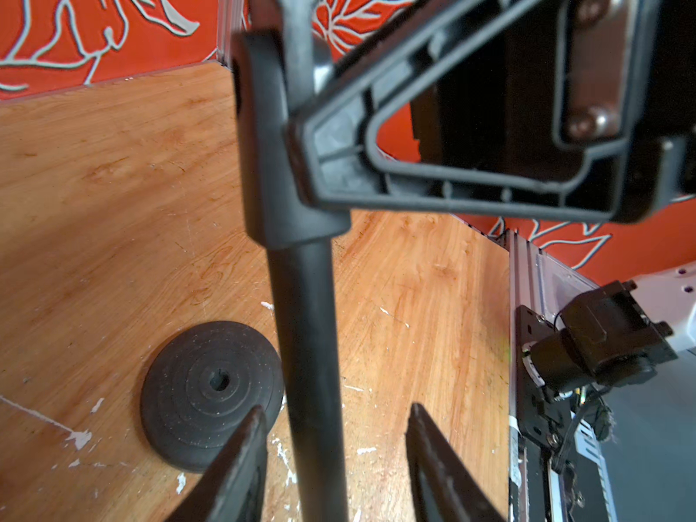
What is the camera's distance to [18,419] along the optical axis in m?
0.196

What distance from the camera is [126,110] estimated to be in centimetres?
41.1

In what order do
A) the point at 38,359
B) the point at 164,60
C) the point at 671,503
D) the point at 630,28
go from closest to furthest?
1. the point at 630,28
2. the point at 38,359
3. the point at 671,503
4. the point at 164,60

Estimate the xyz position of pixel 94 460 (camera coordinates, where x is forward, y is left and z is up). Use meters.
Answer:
(0.201, 0.178, -0.131)

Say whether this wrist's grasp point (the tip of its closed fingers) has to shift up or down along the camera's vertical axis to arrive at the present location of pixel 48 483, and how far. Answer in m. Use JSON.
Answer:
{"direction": "down", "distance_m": 0.088}

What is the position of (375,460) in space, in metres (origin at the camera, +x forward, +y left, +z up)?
(0.273, -0.024, -0.169)

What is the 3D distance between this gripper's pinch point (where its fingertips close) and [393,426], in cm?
23.2

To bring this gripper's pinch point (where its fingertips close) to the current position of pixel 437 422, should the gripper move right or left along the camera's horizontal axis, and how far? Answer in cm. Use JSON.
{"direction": "right", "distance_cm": 9.8}

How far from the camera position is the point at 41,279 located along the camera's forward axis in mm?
249

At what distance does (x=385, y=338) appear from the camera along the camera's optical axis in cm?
35.5

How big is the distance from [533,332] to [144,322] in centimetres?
50.7

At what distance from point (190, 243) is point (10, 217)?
159 millimetres

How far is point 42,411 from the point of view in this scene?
20.3 centimetres

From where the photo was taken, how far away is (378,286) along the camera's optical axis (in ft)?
1.313

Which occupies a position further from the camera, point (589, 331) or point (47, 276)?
point (589, 331)

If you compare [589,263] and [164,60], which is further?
[589,263]

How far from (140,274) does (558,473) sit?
1.596 ft

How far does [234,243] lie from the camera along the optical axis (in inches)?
13.79

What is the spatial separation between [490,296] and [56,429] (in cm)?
51.9

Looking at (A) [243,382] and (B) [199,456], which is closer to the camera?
(B) [199,456]

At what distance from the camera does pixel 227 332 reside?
10.58 inches

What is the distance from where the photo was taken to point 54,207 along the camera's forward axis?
0.289 metres

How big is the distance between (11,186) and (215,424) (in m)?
0.315

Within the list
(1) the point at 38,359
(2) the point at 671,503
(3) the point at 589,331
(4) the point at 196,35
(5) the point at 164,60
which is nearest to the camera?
(1) the point at 38,359

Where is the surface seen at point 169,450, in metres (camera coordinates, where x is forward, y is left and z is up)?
(0.208, 0.129, -0.127)

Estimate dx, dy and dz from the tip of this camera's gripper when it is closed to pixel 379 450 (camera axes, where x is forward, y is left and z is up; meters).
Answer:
(0.183, -0.033, -0.117)

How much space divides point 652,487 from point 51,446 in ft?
2.019
